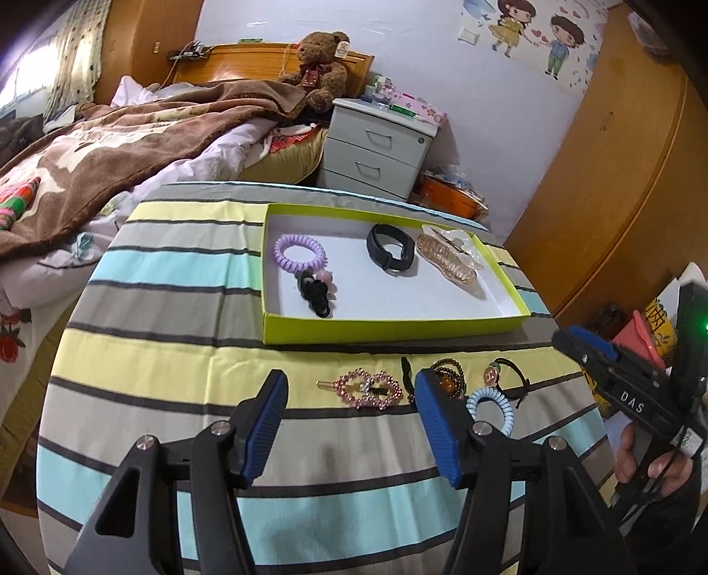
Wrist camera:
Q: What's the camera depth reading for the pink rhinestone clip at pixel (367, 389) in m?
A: The camera is 0.185 metres from the pink rhinestone clip at pixel (367, 389).
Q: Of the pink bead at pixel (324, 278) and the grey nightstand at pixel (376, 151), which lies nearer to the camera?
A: Closer: the pink bead
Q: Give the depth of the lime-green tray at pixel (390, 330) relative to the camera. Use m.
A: I'd say 0.204 metres.
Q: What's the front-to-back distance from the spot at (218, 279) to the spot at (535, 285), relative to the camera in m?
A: About 0.660 metres.
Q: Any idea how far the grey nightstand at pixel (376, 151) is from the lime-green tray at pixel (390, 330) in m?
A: Around 0.923 metres, point to point.
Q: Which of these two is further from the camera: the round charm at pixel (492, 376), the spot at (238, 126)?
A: The spot at (238, 126) lies farther out.
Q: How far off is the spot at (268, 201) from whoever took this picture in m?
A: 0.318 metres.
